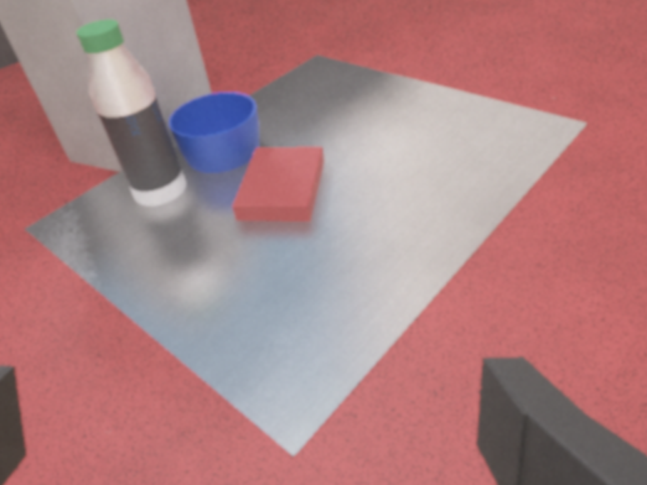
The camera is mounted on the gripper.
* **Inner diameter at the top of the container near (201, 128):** 76 millimeters
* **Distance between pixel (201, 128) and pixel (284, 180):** 139 millimeters
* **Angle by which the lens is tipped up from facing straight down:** 47°
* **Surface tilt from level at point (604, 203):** 0°
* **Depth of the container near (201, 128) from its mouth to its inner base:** 38 millimeters
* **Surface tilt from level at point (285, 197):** 1°
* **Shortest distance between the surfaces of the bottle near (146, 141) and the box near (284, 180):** 60 millimeters
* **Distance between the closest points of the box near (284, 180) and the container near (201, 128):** 7 millimeters
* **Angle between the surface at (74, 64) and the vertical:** 0°
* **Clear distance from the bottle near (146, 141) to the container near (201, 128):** 9 millimeters
